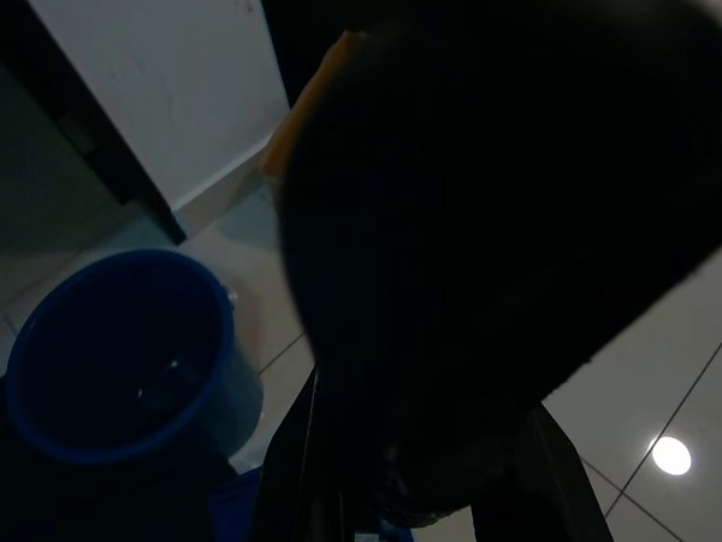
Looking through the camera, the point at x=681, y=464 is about 29 inches away.
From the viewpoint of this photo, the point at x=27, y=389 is 23 inches away.
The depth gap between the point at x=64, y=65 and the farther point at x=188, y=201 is 10 inches.
